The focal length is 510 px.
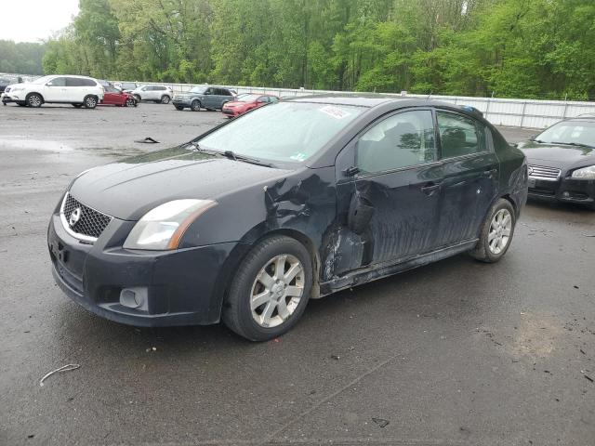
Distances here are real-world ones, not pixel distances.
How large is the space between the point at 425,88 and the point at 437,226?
147 feet

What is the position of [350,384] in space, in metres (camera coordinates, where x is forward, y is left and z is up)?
(3.02, -0.32, -0.96)

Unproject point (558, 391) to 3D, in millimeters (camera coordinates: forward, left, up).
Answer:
(3070, -1571, -1016)

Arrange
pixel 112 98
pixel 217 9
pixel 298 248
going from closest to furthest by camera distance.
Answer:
pixel 298 248, pixel 112 98, pixel 217 9

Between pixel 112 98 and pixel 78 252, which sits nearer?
pixel 78 252

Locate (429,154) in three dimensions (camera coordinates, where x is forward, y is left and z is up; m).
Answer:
(4.43, -1.14, 0.59)

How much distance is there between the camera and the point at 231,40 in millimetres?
64250

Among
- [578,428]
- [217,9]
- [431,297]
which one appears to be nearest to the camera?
[578,428]

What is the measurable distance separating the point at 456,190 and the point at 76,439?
3568 millimetres

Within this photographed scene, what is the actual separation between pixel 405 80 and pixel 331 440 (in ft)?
164

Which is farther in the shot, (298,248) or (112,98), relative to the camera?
(112,98)

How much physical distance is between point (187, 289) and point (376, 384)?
1.26 m

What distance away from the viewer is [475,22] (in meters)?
45.0

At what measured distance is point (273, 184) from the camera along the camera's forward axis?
338cm

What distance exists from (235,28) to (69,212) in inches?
2570

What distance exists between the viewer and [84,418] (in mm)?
2588

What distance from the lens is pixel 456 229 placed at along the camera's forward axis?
477 cm

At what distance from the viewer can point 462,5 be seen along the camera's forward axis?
4616 cm

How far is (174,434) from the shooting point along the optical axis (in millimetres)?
2508

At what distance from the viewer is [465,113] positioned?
4965 mm

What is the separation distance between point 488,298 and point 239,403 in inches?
103

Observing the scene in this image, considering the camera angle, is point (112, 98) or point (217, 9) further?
point (217, 9)

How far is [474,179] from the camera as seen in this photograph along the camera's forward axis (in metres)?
4.80
